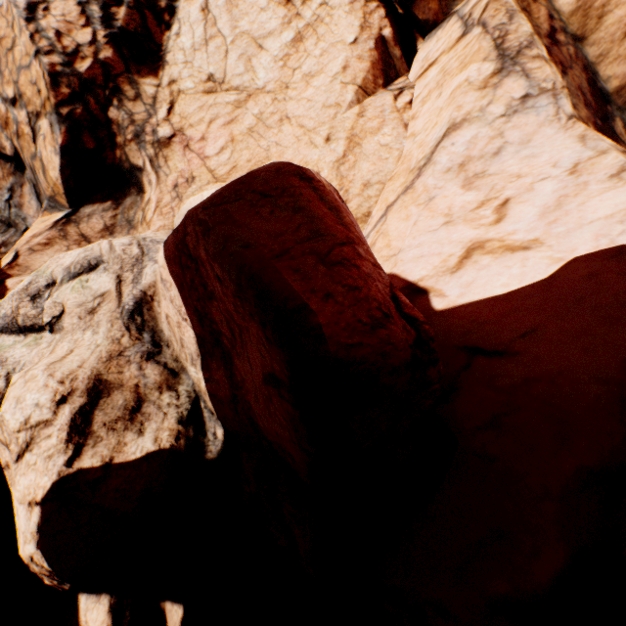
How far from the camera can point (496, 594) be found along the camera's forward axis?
256 centimetres

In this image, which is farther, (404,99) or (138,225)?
(138,225)

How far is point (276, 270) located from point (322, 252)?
0.44m

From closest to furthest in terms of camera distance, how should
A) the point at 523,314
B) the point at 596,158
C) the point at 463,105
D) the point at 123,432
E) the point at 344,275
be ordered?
the point at 344,275 → the point at 523,314 → the point at 123,432 → the point at 596,158 → the point at 463,105

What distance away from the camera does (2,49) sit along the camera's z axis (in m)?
12.8

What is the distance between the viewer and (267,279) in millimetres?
2365

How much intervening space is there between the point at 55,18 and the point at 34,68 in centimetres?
227

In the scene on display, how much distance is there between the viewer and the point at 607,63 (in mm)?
8891

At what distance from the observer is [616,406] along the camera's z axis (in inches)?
113

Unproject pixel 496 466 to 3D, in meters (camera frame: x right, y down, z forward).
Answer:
(1.83, 1.53, 3.13)

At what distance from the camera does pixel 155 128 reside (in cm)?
1281

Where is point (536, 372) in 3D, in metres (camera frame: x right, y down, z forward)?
(2.49, 0.66, 3.49)

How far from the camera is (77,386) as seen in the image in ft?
14.9

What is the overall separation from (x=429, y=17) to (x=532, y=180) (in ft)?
34.2

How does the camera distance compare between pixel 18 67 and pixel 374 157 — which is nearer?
pixel 374 157

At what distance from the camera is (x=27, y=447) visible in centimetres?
416

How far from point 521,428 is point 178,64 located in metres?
17.7

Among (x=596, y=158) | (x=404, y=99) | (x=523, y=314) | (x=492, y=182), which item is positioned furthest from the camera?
(x=404, y=99)

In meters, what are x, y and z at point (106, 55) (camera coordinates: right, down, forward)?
(-8.39, -10.45, 12.70)

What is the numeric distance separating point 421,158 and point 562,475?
8130 millimetres

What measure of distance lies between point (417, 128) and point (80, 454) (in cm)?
1126

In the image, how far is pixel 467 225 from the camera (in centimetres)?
596

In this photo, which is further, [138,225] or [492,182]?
[138,225]
